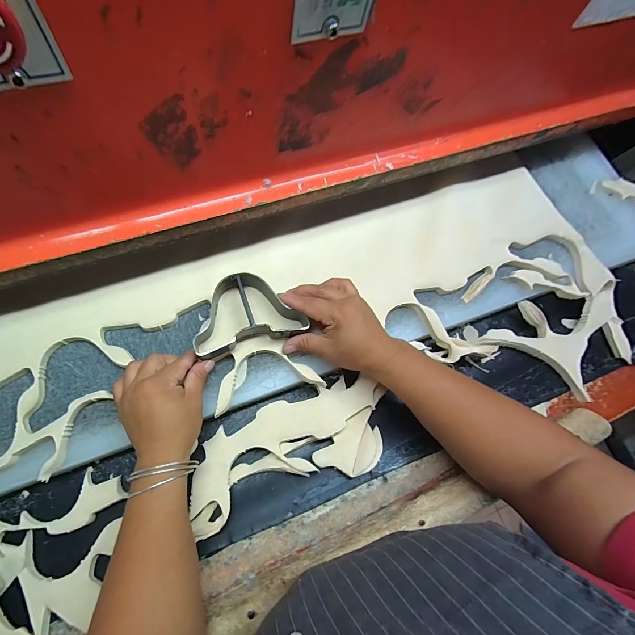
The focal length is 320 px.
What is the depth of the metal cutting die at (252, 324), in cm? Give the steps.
Opposite edges: (194, 350), (308, 318)
Physical size ≈ 14.0 cm
Apparent size = sqrt((308 - 194)^2 + (350 - 318)^2) = 118 px
Depth = focal length * physical size / apparent size = 320 * 14.0 / 118 = 38.0 cm
